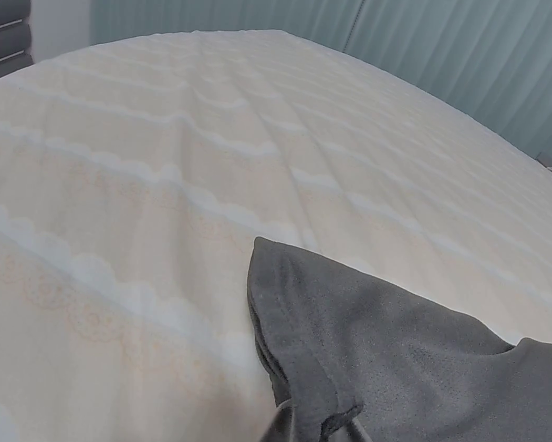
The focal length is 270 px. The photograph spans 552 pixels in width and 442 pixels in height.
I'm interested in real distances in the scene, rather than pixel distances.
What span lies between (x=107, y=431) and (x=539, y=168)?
144.9cm

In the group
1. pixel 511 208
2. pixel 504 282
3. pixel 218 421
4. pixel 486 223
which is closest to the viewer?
pixel 218 421

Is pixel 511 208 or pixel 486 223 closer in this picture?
pixel 486 223

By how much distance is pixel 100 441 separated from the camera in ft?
0.22

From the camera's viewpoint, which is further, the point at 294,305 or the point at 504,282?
the point at 504,282

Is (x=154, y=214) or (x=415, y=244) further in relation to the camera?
(x=415, y=244)

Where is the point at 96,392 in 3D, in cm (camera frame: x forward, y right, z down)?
(8.0, -6.9, 6.0)

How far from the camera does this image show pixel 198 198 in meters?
0.17

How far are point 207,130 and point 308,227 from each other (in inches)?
5.10

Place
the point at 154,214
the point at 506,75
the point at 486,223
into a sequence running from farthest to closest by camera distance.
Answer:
the point at 506,75 > the point at 486,223 > the point at 154,214

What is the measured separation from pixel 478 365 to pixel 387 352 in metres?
0.06

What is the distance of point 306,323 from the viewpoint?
110mm

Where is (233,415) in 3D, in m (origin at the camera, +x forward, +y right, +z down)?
(0.085, -0.018, 0.071)

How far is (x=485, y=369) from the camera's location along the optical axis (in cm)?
10.1

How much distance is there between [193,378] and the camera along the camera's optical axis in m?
0.09

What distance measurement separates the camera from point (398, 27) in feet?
3.68

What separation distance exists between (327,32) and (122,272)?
1.52 meters

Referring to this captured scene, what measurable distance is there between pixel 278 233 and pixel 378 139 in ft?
0.78

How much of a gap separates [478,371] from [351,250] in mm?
102

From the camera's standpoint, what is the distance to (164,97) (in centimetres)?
26.8

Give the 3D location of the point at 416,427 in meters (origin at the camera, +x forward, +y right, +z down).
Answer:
(0.084, 0.058, 0.086)

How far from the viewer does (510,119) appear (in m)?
1.15

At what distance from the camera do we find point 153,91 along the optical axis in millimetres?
277
